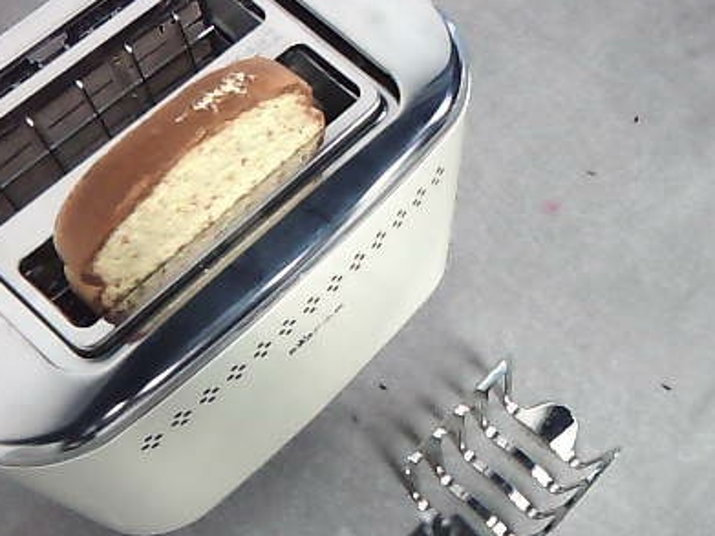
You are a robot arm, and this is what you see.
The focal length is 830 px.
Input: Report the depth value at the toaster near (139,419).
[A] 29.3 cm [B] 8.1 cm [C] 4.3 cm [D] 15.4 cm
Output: A
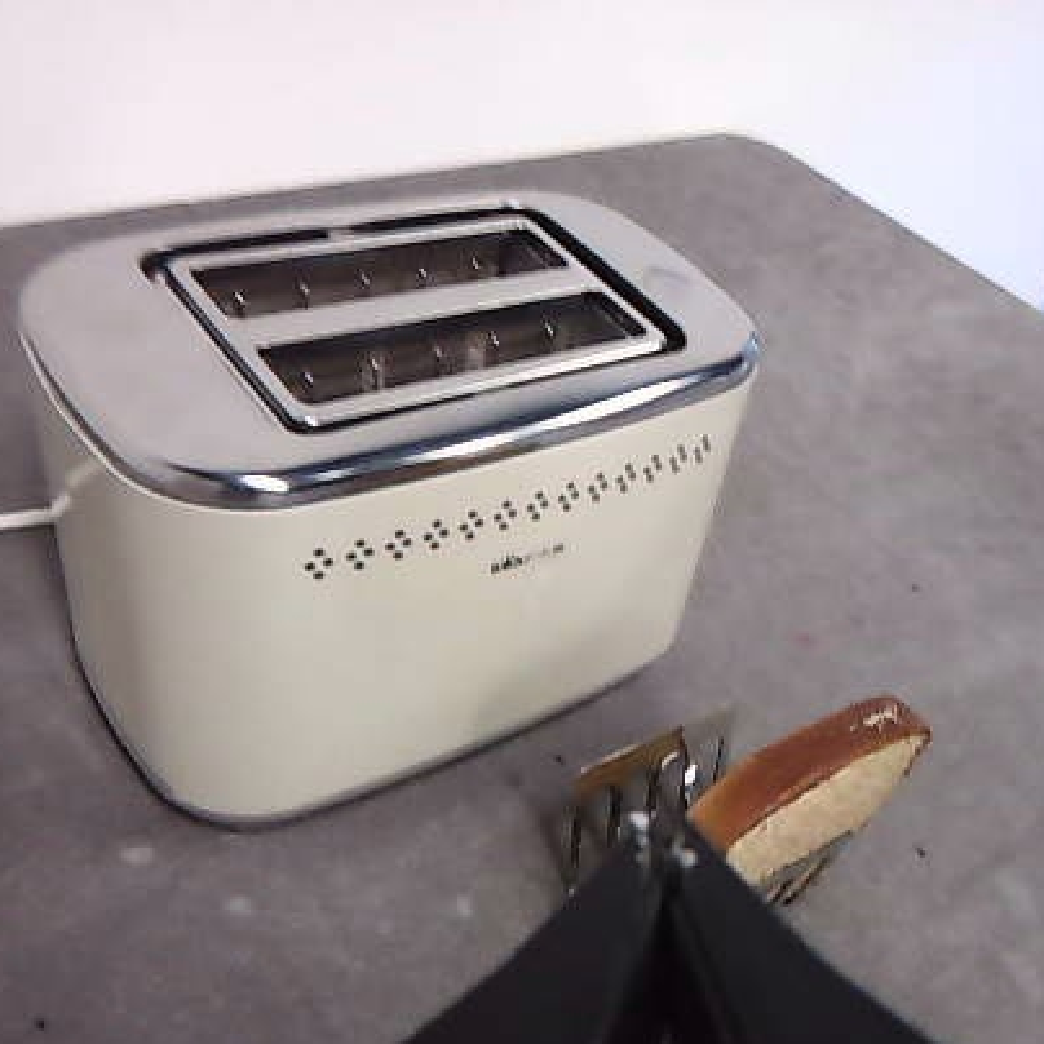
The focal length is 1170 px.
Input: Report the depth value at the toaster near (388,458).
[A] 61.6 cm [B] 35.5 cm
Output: B
